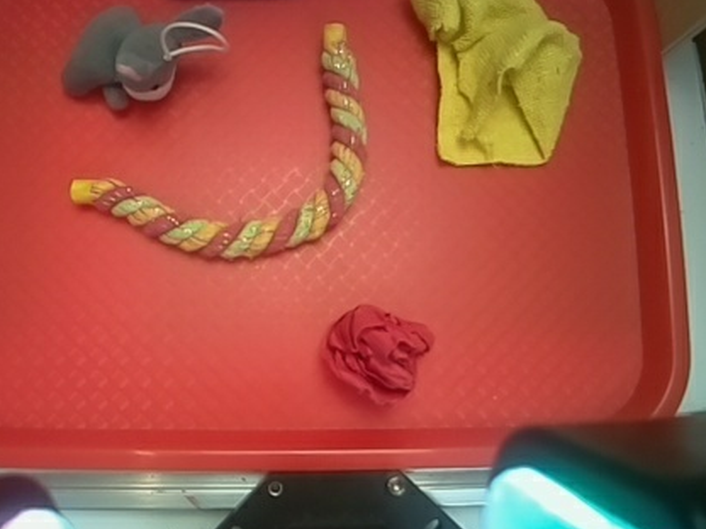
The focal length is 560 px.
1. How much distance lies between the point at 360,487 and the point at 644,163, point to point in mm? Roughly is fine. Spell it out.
two hundred twenty-eight millimetres
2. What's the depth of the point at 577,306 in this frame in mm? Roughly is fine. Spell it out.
three hundred three millimetres
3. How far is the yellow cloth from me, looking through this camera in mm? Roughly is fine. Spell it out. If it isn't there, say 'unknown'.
two hundred ninety-one millimetres
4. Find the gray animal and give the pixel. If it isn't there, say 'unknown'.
121,55
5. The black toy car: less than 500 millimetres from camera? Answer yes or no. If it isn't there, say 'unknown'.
unknown
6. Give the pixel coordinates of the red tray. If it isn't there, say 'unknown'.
114,365
